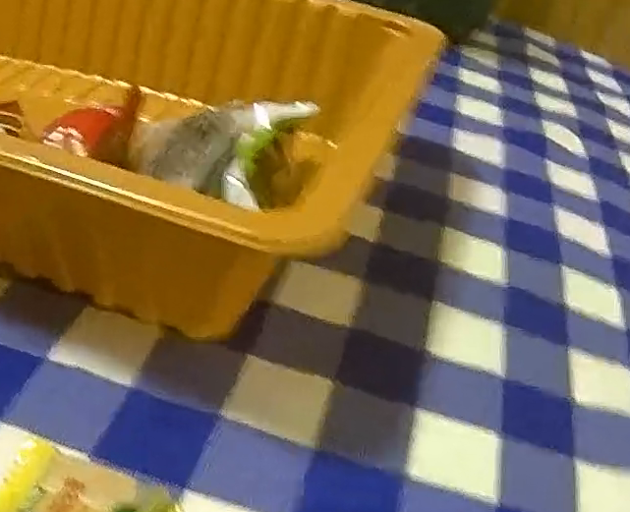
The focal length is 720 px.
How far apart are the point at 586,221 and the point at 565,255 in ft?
0.142

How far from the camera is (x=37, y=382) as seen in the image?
0.640ft

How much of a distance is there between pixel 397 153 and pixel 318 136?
40mm

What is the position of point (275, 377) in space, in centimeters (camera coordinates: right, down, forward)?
(-1.2, 3.6, 21.8)

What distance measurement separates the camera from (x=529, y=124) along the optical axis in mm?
435

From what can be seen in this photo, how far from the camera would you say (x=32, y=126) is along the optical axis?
31.9 centimetres

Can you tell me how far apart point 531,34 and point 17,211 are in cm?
51.7

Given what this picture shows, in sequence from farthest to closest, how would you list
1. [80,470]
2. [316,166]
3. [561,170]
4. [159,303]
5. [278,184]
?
[561,170] → [316,166] → [278,184] → [159,303] → [80,470]

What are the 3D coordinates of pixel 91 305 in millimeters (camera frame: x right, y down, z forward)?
(-70, 15, 226)

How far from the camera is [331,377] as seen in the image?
0.731ft

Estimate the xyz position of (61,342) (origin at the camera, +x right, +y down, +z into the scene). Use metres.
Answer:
(-0.075, 0.025, 0.210)

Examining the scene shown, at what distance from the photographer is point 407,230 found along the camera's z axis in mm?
303

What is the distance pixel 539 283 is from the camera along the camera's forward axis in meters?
0.293

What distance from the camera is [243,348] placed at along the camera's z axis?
0.225m

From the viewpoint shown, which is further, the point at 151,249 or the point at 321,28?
the point at 321,28

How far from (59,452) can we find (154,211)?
0.065 meters

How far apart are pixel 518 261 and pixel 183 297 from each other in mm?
157

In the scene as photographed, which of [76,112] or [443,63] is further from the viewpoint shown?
[443,63]

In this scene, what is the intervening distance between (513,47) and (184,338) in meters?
0.442

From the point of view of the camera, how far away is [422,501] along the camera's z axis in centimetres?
19.1

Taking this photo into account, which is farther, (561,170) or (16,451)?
(561,170)

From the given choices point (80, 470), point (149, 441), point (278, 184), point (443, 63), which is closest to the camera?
point (80, 470)

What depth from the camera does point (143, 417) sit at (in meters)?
0.194
